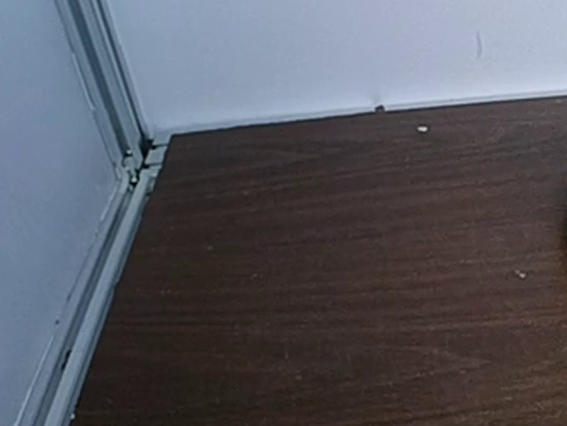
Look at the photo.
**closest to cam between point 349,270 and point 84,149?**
point 349,270

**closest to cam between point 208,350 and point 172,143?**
point 208,350

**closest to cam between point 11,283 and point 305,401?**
point 305,401

